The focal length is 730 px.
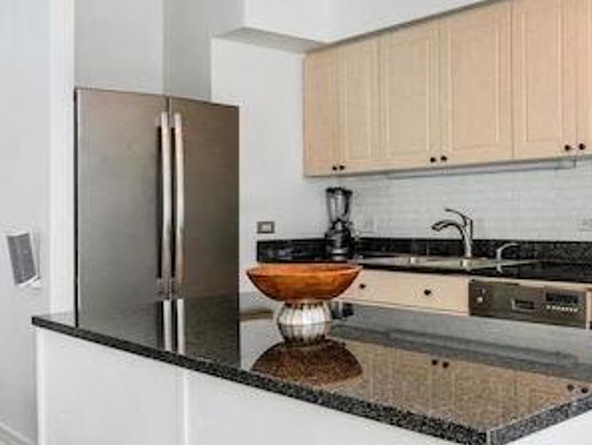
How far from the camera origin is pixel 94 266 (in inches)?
147

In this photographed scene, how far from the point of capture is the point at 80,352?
7.13ft

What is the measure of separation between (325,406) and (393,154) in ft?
10.2

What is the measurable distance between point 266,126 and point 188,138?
83 cm

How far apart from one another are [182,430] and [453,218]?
9.38ft

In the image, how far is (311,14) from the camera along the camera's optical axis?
178 inches

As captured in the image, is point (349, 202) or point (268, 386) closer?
point (268, 386)

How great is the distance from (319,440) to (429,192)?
3.26 m

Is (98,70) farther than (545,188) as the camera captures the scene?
Yes

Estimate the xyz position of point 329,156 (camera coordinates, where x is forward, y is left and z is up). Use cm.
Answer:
(468, -22, 42)

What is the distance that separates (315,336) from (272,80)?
3.23 m

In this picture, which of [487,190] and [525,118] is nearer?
[525,118]

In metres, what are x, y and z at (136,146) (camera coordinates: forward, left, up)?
(3.85, 0.77, 0.38)

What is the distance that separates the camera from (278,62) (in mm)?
4776

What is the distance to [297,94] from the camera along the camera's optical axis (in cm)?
488

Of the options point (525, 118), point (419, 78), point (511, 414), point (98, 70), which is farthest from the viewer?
point (98, 70)

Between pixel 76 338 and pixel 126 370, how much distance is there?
239 millimetres

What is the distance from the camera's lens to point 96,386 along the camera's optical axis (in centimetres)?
209

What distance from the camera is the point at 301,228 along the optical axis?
4.89 m

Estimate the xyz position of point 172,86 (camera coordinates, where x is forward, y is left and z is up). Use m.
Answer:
(4.94, 0.78, 0.88)

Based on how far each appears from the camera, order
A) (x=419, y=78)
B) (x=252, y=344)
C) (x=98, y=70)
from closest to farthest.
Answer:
(x=252, y=344) < (x=419, y=78) < (x=98, y=70)

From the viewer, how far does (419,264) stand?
408 cm

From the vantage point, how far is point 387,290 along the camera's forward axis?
384 centimetres
